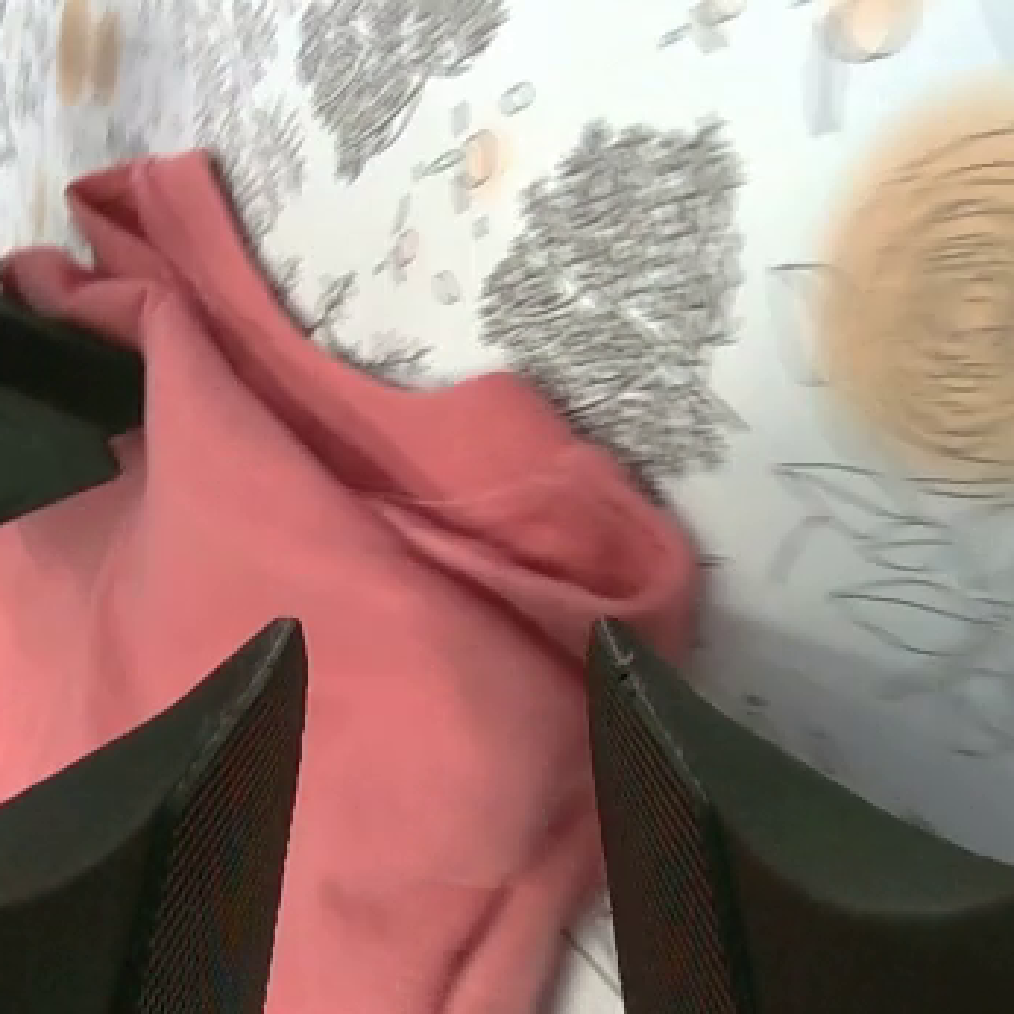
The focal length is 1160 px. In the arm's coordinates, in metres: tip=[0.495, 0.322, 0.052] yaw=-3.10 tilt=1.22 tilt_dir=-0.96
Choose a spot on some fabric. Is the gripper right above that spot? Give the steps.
Fabric: pixel (443, 537)
Spot straight below the gripper: (576, 633)
Offset right in the picture ≈ -0.025 m
Offset up in the picture ≈ 0.013 m
Picture right, in the arm's axes = (cos(yaw), sin(yaw)) = (cos(-3.10), sin(-3.10)) = (-0.999, -0.042)
Picture up, in the arm's axes = (-sin(yaw), cos(yaw)) = (0.042, -0.999)
Move = offset right × picture right + offset up × picture up = -0.025 × (-0.999, -0.042) + 0.013 × (0.042, -0.999) = (0.026, -0.012) m
Goal = tip + move = (0.495, 0.322) + (0.026, -0.012) = (0.521, 0.310) m
Length of the move = √(0.026² + (-0.012)²) = 0.029 m
Lined up (within 0.02 m)? 0.029 ≥ 0.02, so no
